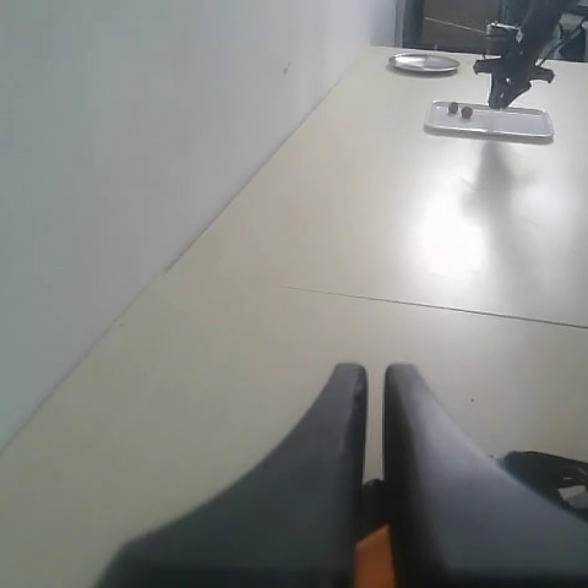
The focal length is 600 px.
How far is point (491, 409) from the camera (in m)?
0.530
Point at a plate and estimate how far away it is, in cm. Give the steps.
Pixel: (408, 61)
Endpoints: (390, 63), (458, 63)
Apparent span = 458 - 390 = 68 px
Actual span: about 17.9 cm
Depth = focal length * actual span / apparent span = 600 * 17.9 / 68 = 157.9 cm
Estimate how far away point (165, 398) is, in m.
0.531
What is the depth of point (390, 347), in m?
0.598
